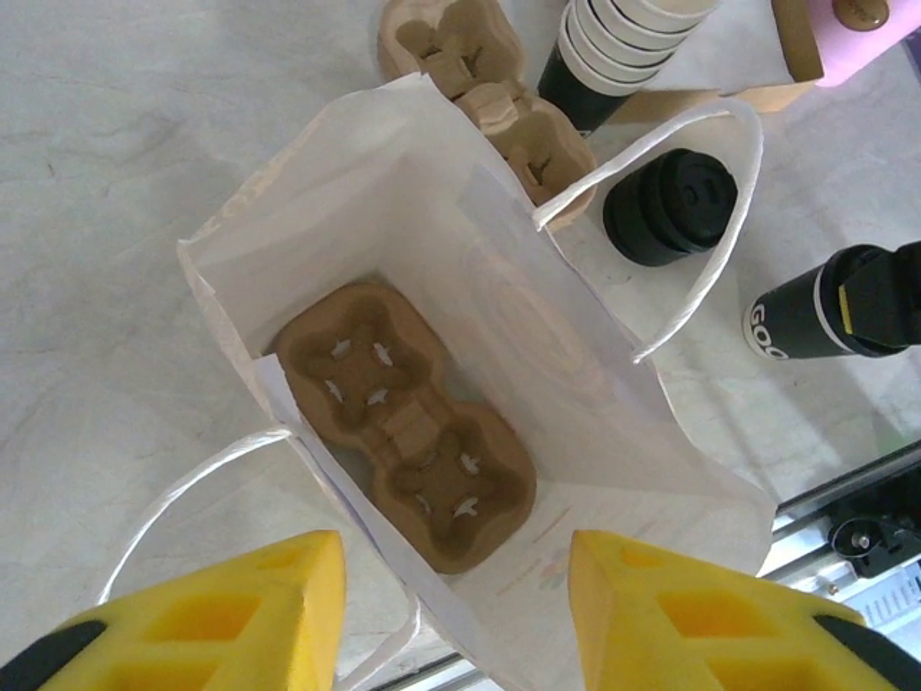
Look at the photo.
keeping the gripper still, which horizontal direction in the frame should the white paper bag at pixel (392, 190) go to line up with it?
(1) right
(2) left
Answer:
(1)
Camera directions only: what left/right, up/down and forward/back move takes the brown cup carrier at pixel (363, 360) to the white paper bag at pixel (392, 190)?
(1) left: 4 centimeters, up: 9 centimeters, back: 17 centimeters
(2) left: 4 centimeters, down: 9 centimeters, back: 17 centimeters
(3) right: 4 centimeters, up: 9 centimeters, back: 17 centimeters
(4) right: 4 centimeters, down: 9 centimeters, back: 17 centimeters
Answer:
(3)
